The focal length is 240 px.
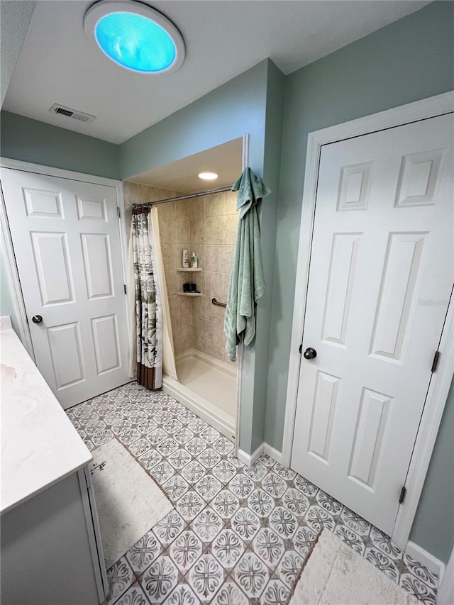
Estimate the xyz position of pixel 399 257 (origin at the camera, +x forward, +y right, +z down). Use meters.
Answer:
(1.10, 0.78, -0.20)

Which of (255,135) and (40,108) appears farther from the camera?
(40,108)

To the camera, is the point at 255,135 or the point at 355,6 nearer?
the point at 355,6

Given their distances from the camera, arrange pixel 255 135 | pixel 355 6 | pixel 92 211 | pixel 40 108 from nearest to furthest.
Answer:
pixel 355 6 → pixel 255 135 → pixel 40 108 → pixel 92 211

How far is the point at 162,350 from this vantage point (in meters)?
2.54

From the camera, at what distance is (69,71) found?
4.20ft

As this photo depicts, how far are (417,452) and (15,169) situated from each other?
3059mm

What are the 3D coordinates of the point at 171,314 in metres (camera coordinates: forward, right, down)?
(3.08, -0.71, 0.15)

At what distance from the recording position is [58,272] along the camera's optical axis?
6.81 ft

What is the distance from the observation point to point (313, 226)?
4.37ft

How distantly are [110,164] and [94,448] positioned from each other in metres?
2.43

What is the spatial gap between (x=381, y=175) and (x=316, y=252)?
0.44 metres

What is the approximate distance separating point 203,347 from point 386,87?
9.45 ft

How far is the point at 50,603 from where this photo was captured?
2.77ft

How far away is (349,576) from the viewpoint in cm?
116

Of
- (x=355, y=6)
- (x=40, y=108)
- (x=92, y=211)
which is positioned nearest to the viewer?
(x=355, y=6)

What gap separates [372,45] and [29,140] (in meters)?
2.23

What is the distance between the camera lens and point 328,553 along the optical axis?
4.08 feet

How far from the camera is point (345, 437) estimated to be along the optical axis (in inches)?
55.2

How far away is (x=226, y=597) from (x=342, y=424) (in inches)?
38.2

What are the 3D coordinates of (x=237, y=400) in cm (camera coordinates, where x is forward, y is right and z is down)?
(169, 8, 69)

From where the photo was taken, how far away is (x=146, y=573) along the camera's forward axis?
3.81 feet
